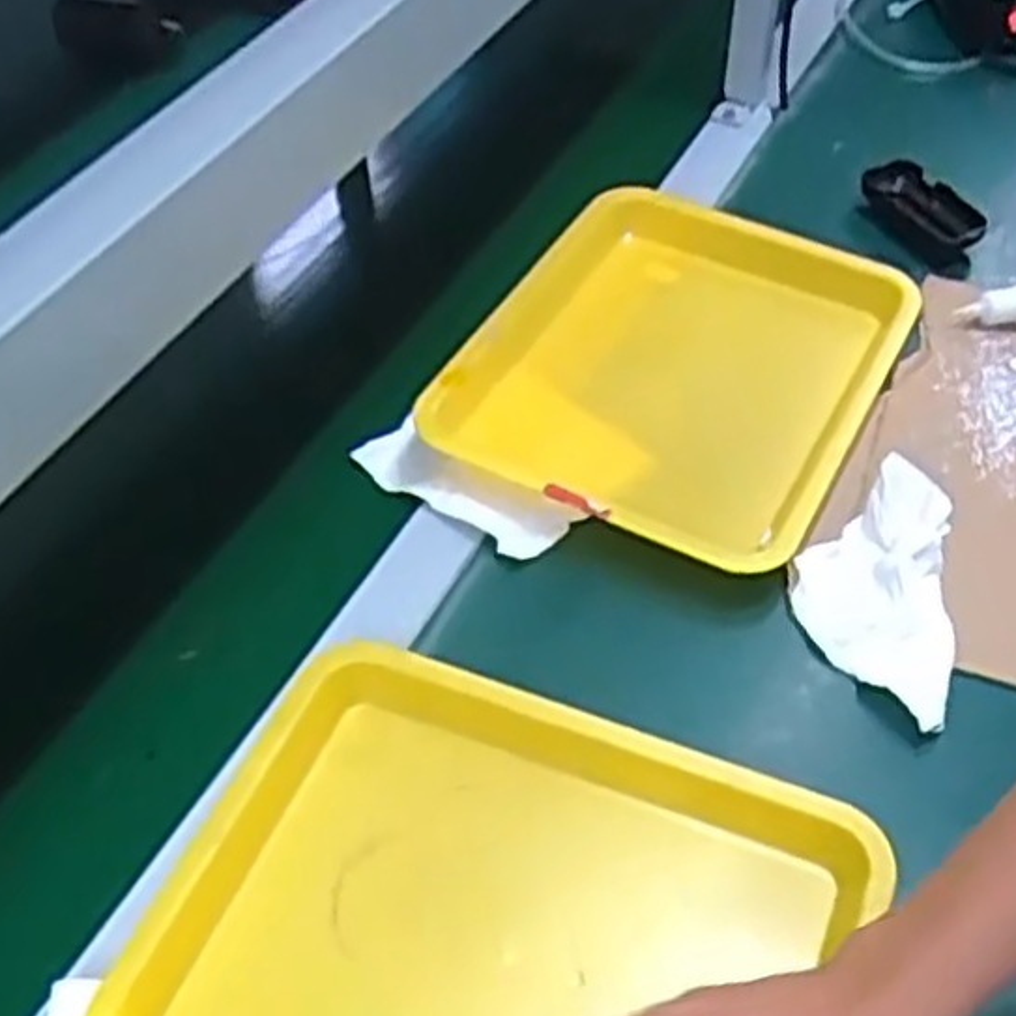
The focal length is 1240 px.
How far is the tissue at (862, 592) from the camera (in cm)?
73.5
